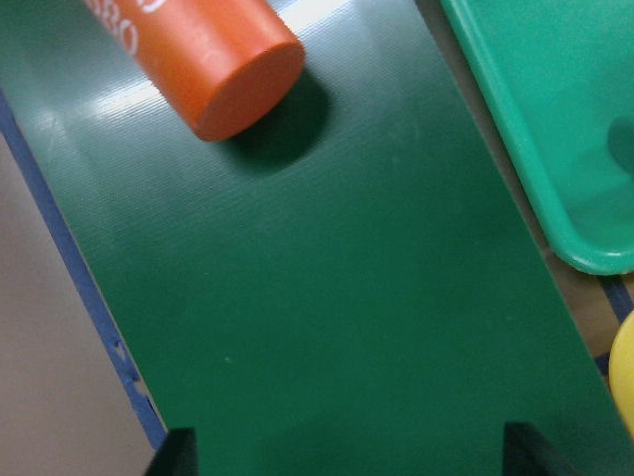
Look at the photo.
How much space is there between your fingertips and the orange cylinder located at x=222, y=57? About 121 mm.
